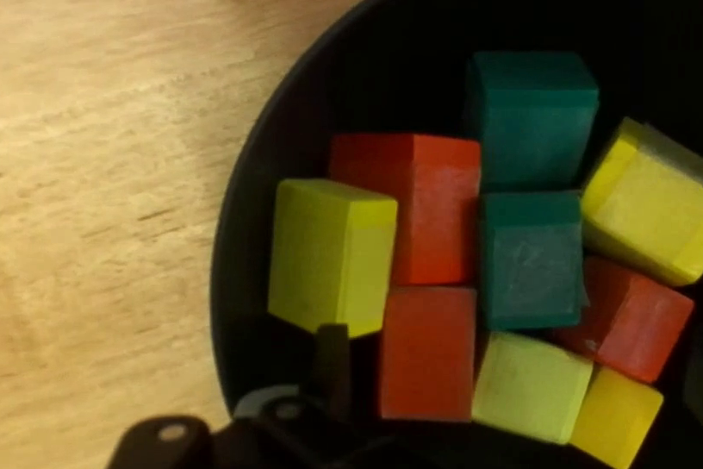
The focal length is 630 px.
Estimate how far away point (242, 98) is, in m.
0.200
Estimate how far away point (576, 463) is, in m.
0.212
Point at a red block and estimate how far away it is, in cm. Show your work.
Location: (419, 167)
Opposite edges: (404, 134), (404, 284)
Apparent size = 284 − 134 = 150 px
Actual size ≈ 4.0 cm
Distance = focal length × actual size ÷ apparent size = 630 × 4.0 ÷ 150 = 16.8 cm
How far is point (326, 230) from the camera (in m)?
0.158
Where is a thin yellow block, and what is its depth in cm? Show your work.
Location: (663, 203)
Opposite edges: (628, 263), (692, 153)
Apparent size = √((692 − 628)² + (263 − 153)²) = 127 px
Actual size ≈ 3.6 cm
Distance = focal length × actual size ÷ apparent size = 630 × 3.6 ÷ 127 = 17.9 cm
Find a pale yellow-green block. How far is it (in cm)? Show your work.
Location: (334, 216)
Opposite edges: (272, 250), (390, 264)
Apparent size = √((390 − 272)² + (264 − 250)²) = 119 px
Actual size ≈ 3.2 cm
Distance = focal length × actual size ÷ apparent size = 630 × 3.2 ÷ 119 = 16.9 cm
